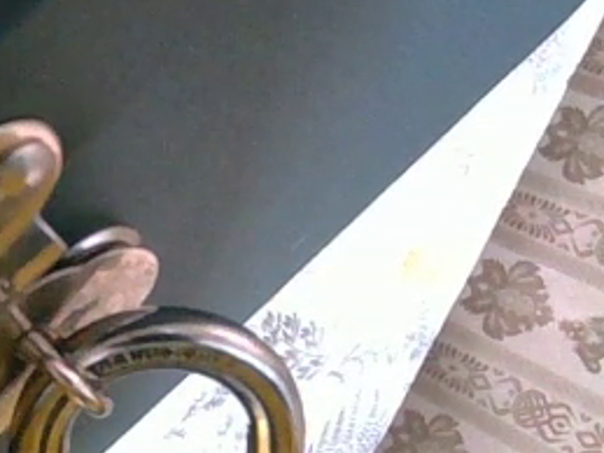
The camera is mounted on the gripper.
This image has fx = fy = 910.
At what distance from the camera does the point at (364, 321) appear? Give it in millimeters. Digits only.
590
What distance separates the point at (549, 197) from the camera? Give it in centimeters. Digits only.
78.8
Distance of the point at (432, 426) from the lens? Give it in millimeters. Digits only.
782
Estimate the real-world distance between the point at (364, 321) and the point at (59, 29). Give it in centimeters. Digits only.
53.9
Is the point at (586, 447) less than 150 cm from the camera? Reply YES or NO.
YES
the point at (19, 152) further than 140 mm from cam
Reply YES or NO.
NO
